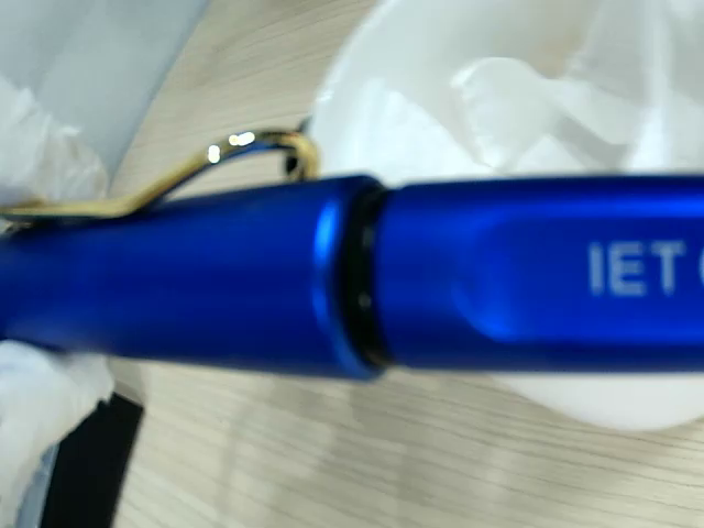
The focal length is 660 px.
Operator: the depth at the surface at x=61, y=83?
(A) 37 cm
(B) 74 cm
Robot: A
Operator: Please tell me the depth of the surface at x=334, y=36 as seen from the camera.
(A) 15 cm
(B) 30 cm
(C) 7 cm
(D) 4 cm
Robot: B
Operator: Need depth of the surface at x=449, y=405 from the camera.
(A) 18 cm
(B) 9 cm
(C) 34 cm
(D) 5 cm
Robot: A
